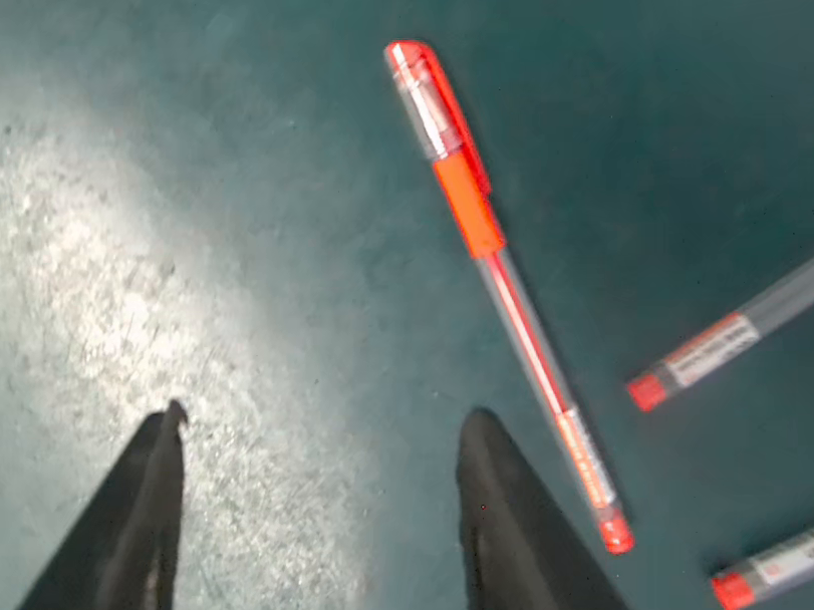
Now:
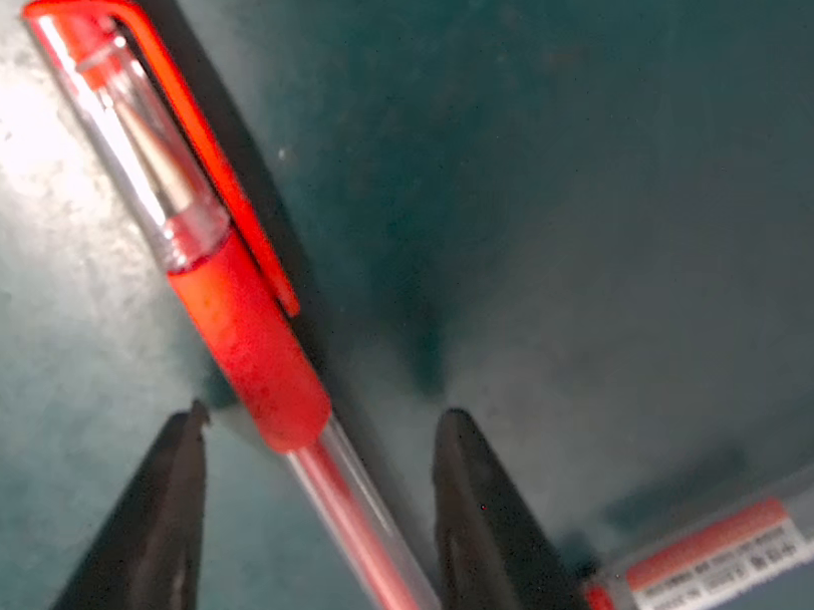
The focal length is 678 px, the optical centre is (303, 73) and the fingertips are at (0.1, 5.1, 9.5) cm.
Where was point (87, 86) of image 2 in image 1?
[410, 77]
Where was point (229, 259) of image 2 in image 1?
[458, 158]
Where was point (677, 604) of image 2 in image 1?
[690, 365]
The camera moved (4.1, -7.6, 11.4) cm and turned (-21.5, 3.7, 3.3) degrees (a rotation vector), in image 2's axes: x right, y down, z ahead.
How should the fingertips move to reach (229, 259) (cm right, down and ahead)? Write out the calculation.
Match in image 1: (458, 158)
Lens distortion: small
Corrected for the turn = (458, 158) rotated by (21.5, -3.7, -3.3) degrees = (413, -108)
Disparity in y = -108 - 259 = -367 px
Pixels from centre = -108 - 73 = -181 px
Depth = (focal length * move down - pixels from centre * move ahead) / disparity = (678 * (-7.6) - (-181) * 11.4) / (-367) = (-5152.8 - (-2063.4)) / (-367) = -3089.4 / (-367) = 8.4 cm
Right of the camera = (x - centre x) * depth / focal length = (229 - 303) * 8.4 / 678 = -0.9 cm
Down from the camera = (y - centre y) * depth / focal length = (259 - 73) * 8.4 / 678 = 2.3 cm
From the fingertips = (right, down, depth) - fingertips = (-0.9, 2.3, 8.4) - (0.1, 5.1, 9.5) = (-1.0, -2.8, -1.1) cm
Would the fingertips close on that exact spot? no
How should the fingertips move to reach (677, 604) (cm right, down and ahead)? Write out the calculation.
Match in image 1: (690, 365)
Lens distortion: small
Corrected for the turn = (690, 365) rotated by (21.5, -3.7, -3.3) degrees = (615, 71)
Disparity in y = 71 - 604 = -533 px
Pixels from centre = 71 - 73 = -2 px
Depth = (focal length * move down - pixels from centre * move ahead) / disparity = (678 * (-7.6) - (-2) * 11.4) / (-533) = (-5152.8 - (-22.8)) / (-533) = -5130 / (-533) = 9.6 cm
Right of the camera: about 5.3 cm
Down from the camera: about 7.1 cm
From the fingertips = (right, down, depth) - fingertips = (5.3, 7.1, 9.6) - (0.1, 5.1, 9.5) = (5.2, 2.0, 0.1) cm
Would the fingertips close on that exact spot? no
